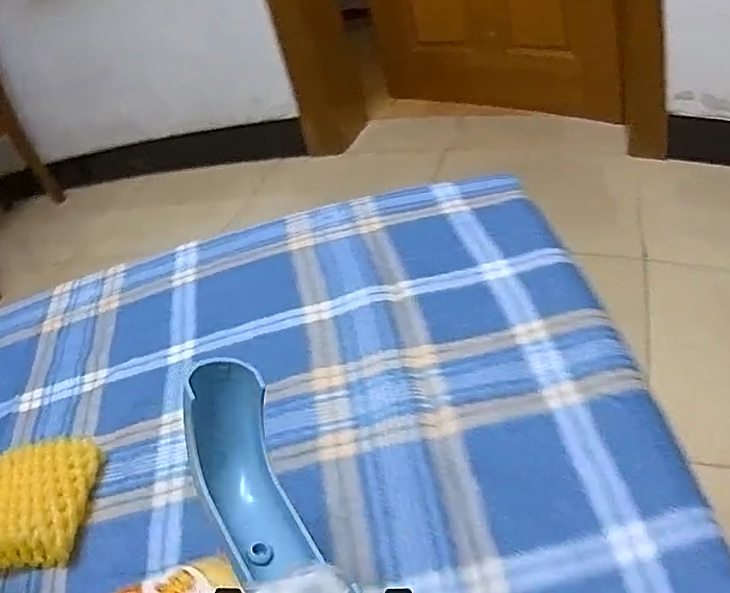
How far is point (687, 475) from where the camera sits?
0.190 meters

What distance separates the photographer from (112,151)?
80.63 inches

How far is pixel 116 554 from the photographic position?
0.207m

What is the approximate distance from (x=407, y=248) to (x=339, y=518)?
160 mm

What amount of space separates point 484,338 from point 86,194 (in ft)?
7.068

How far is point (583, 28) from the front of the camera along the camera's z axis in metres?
1.594

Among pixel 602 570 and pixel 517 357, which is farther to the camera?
pixel 517 357

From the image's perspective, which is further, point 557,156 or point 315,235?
point 557,156

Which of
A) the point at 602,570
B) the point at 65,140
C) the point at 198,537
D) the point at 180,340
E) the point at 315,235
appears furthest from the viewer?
the point at 65,140

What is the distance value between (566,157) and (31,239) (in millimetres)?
1642

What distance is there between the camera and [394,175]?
65.35 inches

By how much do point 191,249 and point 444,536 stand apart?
248mm

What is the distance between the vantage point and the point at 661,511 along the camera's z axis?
0.180m

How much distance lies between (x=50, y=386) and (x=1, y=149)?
2242mm

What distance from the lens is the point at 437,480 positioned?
0.683ft

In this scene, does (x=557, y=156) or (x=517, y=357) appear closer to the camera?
(x=517, y=357)

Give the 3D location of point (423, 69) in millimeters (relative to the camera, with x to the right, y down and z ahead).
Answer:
(190, -727, 1954)

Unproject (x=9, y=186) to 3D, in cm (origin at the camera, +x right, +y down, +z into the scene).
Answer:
(-134.3, -49.3, 221.6)

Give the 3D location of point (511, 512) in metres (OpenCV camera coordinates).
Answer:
(0.047, 0.066, 0.192)

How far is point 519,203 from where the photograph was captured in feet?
1.130

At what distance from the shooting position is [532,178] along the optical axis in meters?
1.516

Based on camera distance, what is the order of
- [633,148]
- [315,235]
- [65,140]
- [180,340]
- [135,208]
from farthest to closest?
[65,140] > [135,208] > [633,148] > [315,235] > [180,340]

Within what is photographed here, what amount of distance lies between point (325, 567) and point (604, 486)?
4.35 inches
